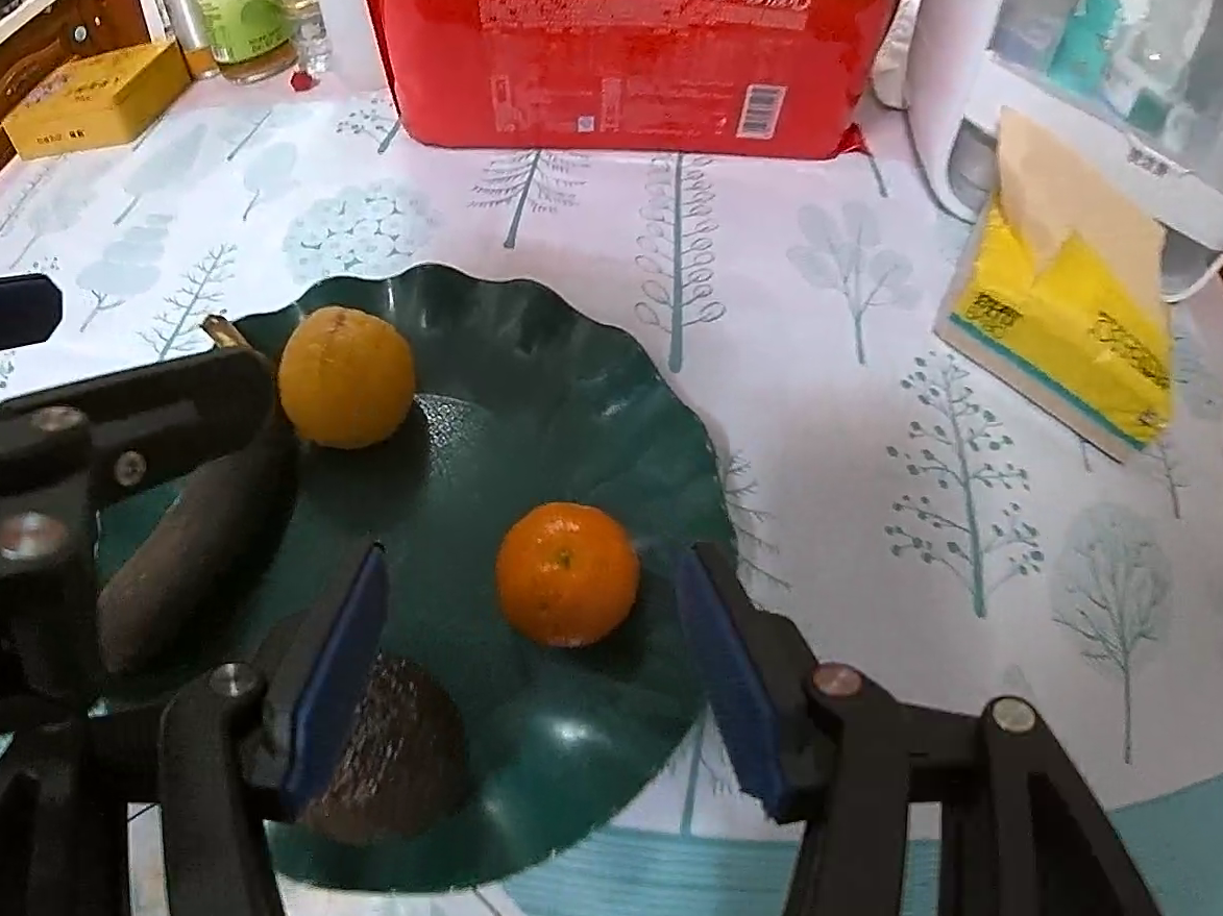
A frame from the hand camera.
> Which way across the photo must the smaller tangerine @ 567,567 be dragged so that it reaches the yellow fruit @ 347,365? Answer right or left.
left
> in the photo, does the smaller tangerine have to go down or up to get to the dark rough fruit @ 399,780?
down
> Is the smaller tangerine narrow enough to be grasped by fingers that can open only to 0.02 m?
no
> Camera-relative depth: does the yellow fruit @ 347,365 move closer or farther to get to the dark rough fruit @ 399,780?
closer
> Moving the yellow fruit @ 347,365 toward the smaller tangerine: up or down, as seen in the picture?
down
